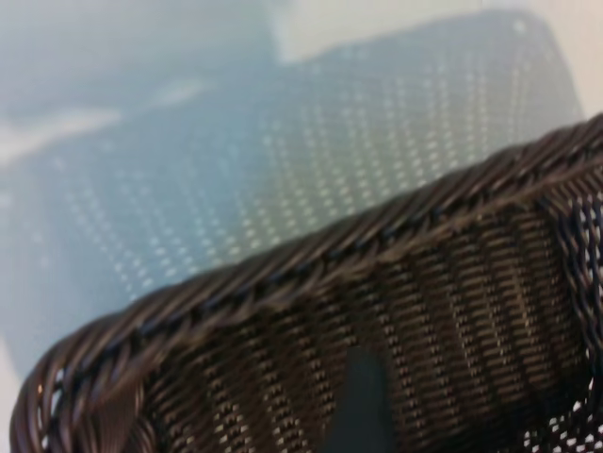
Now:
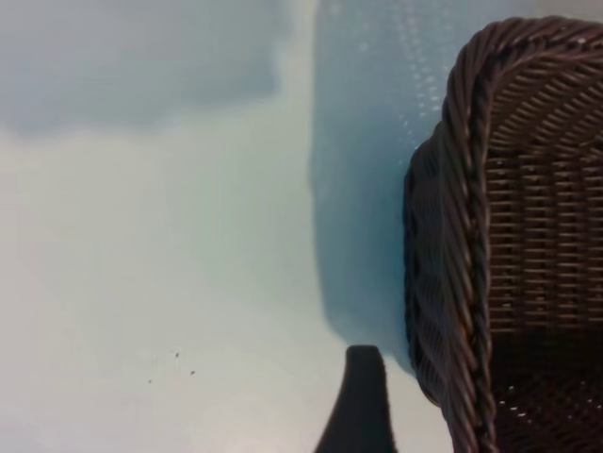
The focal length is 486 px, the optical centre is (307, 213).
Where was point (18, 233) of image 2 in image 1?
out of view
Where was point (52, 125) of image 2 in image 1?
out of view
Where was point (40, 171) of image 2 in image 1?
out of view
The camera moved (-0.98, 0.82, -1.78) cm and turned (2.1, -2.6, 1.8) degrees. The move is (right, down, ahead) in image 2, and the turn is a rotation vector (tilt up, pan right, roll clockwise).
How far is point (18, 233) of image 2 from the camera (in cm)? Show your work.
Same point in image 1: out of view, so can't triangulate
Depth ≈ 25.5 cm
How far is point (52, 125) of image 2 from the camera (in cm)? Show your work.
Same point in image 1: out of view, so can't triangulate
Depth ≈ 26.0 cm
